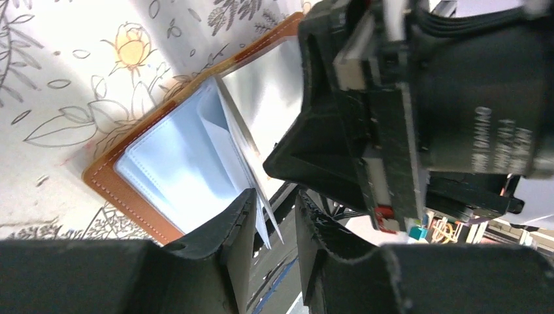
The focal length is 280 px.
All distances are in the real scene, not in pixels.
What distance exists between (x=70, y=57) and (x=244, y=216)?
0.322 ft

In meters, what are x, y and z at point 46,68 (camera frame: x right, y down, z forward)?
(-0.093, -0.037, 0.111)

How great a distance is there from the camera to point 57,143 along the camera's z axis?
12.1 centimetres

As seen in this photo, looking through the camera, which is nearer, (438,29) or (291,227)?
(438,29)

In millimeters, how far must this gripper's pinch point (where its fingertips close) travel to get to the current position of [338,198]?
37

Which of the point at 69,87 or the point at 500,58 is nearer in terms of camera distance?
the point at 500,58

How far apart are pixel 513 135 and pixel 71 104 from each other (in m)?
0.165

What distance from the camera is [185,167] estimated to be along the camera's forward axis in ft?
0.527

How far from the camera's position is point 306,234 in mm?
91

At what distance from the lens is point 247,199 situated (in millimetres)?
124

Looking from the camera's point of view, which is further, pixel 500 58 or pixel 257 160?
pixel 257 160

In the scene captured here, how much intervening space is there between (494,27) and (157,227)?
0.177 m

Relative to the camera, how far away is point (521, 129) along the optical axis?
82mm

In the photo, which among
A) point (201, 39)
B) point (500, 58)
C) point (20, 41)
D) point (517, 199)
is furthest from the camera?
point (517, 199)

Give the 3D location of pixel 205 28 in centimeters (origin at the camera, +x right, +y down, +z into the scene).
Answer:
(-4.1, -7.3, 15.5)

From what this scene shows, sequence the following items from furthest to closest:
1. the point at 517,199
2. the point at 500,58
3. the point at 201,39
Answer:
the point at 517,199 → the point at 201,39 → the point at 500,58

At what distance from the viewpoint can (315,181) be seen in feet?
0.558

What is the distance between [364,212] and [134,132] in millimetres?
123

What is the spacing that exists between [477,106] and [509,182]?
20.5 centimetres

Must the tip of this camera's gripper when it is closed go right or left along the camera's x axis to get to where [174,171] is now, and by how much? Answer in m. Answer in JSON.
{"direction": "left", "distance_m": 0.056}

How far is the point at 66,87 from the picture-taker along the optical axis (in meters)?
0.118

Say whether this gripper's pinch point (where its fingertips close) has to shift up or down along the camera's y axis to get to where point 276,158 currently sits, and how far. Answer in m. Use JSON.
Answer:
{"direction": "up", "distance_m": 0.020}

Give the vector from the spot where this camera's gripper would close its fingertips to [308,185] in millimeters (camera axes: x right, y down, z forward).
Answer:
(21, -3, 23)

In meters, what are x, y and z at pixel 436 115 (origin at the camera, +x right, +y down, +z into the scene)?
(0.052, -0.015, 0.092)

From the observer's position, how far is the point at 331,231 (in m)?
0.088

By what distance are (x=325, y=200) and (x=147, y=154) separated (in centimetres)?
20.5

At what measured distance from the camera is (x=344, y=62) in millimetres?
74
